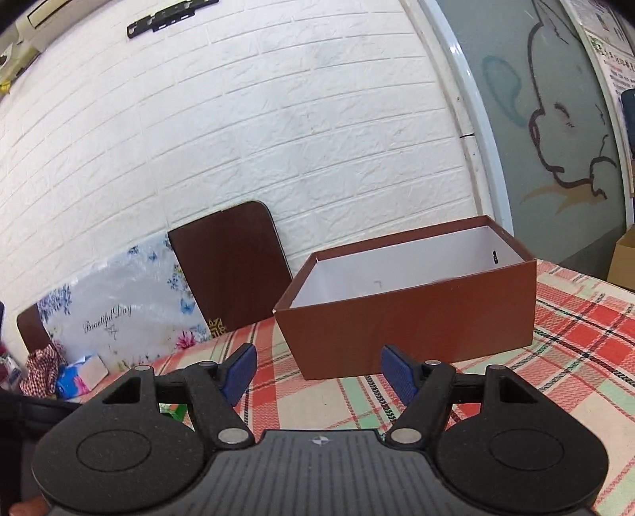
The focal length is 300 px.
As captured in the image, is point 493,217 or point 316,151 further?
point 493,217

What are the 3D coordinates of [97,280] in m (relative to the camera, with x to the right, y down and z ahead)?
(-0.504, 0.003, 0.520)

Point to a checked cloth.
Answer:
(42, 369)

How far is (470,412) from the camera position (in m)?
0.208

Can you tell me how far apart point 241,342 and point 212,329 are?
11.8cm

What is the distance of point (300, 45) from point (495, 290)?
61.6 centimetres

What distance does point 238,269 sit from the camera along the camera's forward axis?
1.859 feet

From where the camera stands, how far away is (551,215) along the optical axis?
25.94 inches

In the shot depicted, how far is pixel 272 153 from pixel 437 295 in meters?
0.444

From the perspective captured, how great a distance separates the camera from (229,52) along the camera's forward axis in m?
0.473

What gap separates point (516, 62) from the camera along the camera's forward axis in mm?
535

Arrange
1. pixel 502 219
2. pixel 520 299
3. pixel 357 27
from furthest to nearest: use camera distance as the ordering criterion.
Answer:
pixel 502 219
pixel 357 27
pixel 520 299

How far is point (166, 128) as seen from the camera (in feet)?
1.625

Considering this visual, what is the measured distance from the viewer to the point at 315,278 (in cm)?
45.4

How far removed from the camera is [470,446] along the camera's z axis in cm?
4.8

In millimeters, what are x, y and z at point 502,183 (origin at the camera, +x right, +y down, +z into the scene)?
(438, -234, 594)

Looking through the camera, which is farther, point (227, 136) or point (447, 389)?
point (227, 136)

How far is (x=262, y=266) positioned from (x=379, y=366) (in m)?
0.337
